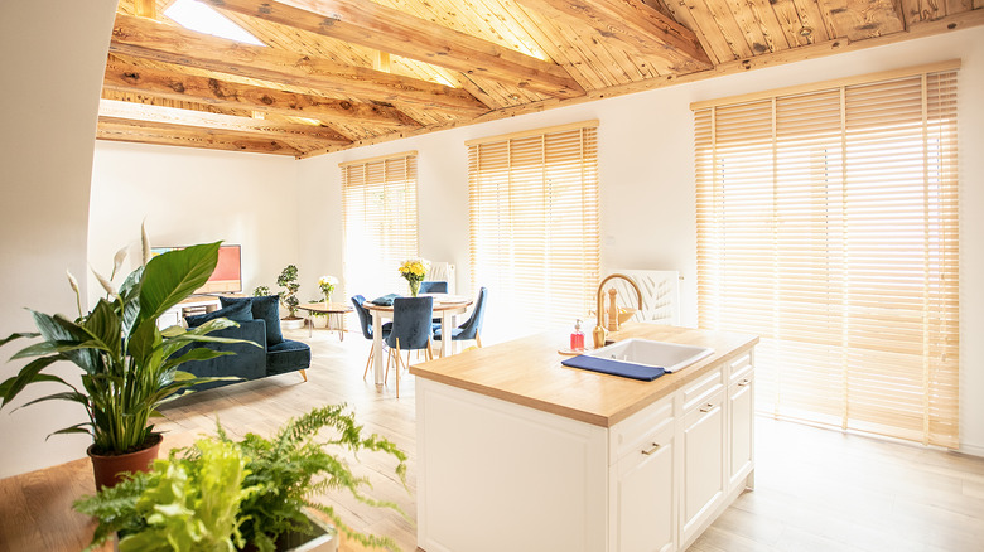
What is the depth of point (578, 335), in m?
2.684
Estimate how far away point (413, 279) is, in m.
5.410
